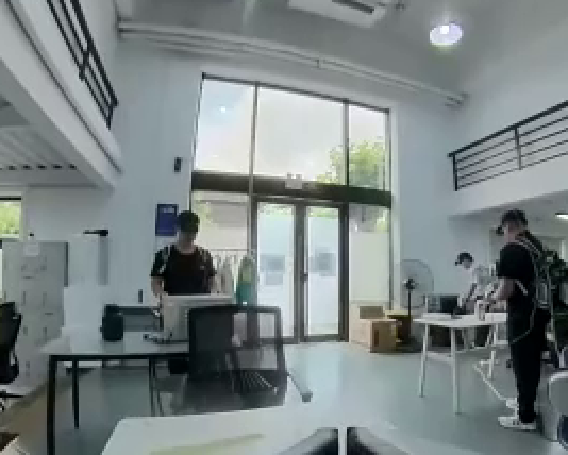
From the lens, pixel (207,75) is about 19 feet away.
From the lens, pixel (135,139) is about 17 feet away.
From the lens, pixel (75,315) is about 14 feet away.
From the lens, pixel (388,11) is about 19 feet away.
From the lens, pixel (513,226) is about 7 feet away.
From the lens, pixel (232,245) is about 18 feet away.
